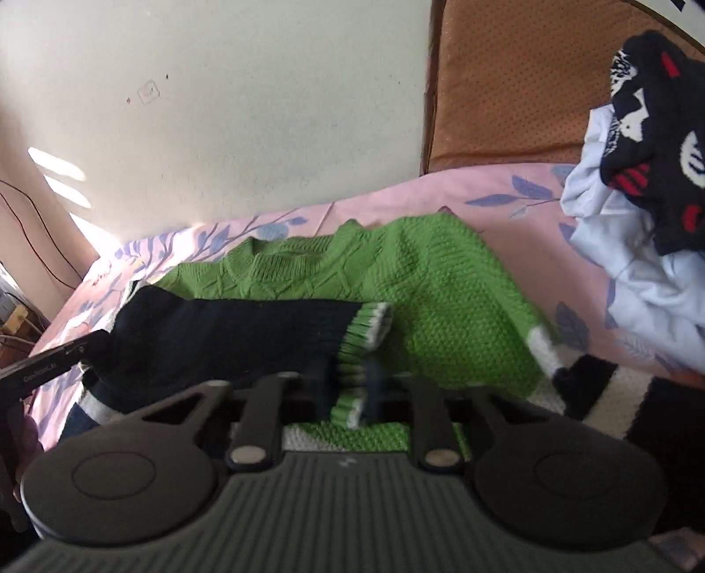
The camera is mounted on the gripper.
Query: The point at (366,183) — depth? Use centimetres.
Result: approximately 32.8 cm
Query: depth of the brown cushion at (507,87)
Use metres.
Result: approximately 0.207 m
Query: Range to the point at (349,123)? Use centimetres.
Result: approximately 28.5 cm
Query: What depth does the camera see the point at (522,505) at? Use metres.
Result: approximately 0.040 m
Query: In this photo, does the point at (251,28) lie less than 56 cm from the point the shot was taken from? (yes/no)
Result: yes
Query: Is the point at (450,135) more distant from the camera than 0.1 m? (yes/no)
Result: yes
